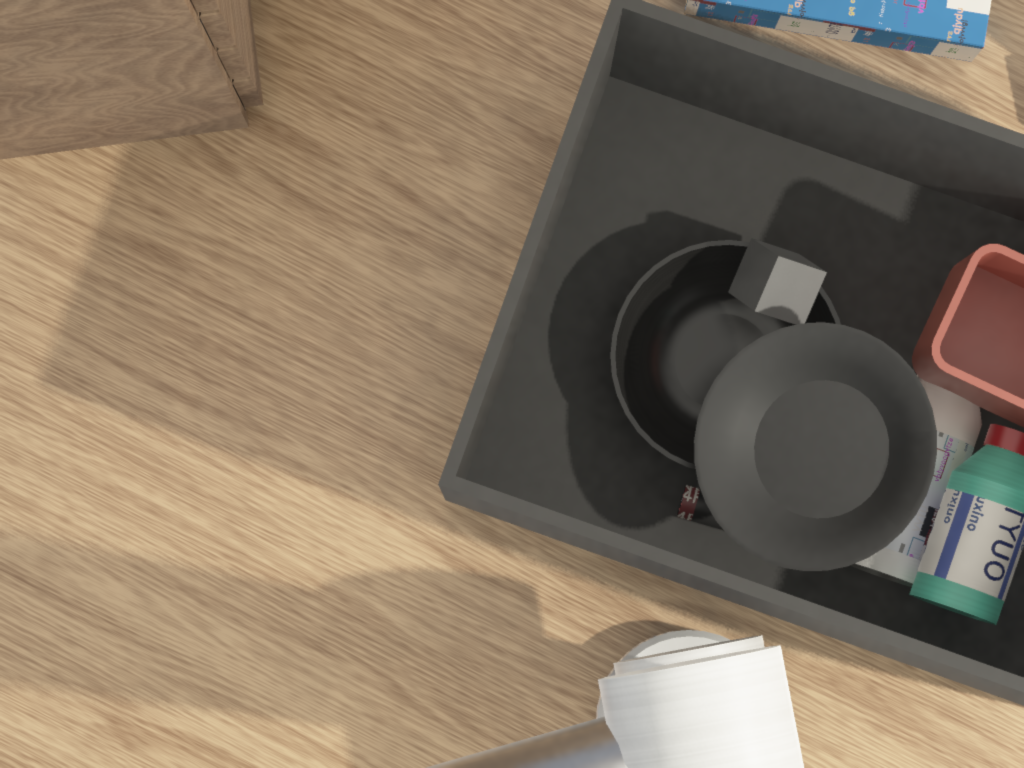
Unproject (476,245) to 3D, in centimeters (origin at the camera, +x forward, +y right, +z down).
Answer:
(194.4, -2.3, -8.9)

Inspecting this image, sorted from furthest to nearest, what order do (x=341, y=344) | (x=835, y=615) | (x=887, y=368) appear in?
(x=341, y=344), (x=887, y=368), (x=835, y=615)

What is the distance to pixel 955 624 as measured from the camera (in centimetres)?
192.2

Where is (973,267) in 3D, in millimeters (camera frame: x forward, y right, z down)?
(1810, 276, -70)

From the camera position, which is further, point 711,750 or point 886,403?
point 886,403

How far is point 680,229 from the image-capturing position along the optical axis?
194.2cm

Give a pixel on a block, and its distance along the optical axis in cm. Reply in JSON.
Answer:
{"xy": [777, 282], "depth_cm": 185.7}

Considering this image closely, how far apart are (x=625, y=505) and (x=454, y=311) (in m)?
0.165

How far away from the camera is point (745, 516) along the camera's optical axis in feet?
6.027

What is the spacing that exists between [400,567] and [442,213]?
8.99 inches

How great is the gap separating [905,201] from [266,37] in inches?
16.71

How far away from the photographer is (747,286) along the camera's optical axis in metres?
1.872

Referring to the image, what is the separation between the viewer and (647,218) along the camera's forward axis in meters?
1.942

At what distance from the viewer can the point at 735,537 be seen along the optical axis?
1.830 metres

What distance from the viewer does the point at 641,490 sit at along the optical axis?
192.9 cm

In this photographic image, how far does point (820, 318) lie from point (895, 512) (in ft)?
0.526

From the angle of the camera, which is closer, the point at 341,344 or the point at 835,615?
the point at 835,615

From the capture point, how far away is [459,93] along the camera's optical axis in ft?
6.402
